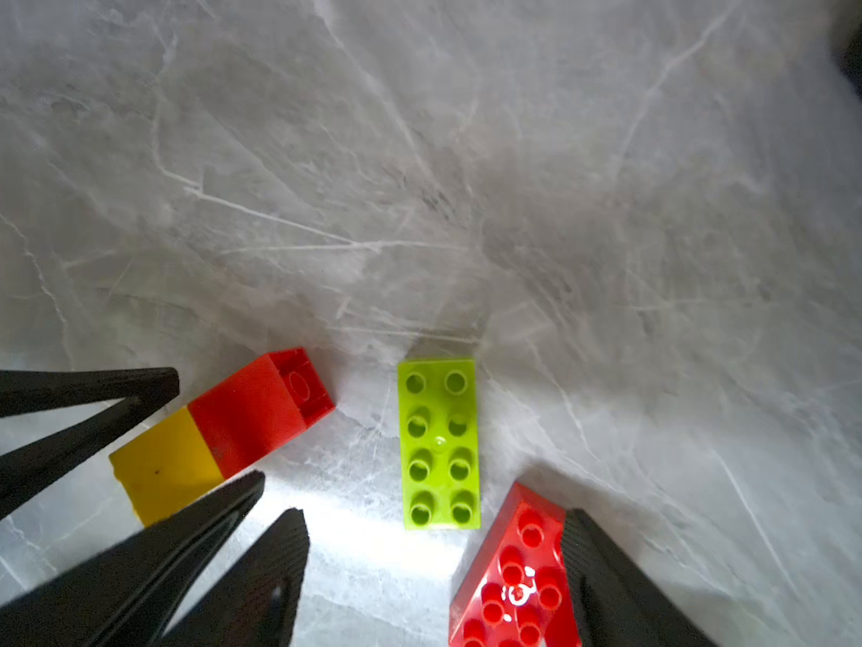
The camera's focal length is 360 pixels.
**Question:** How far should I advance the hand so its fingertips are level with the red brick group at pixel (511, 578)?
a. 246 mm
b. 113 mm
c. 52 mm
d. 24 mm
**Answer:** d

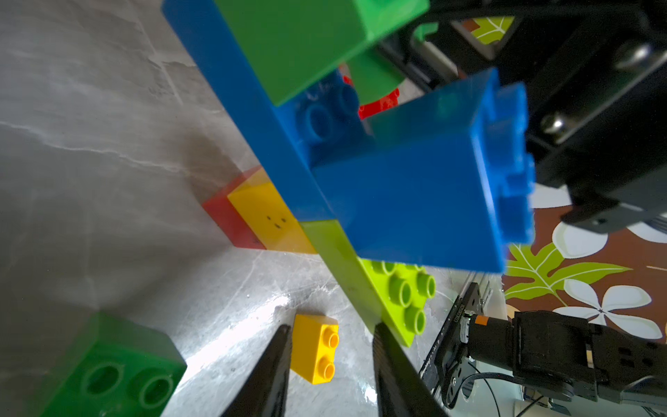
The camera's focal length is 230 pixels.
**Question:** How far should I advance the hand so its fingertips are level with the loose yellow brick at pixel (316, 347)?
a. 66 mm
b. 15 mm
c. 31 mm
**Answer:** c

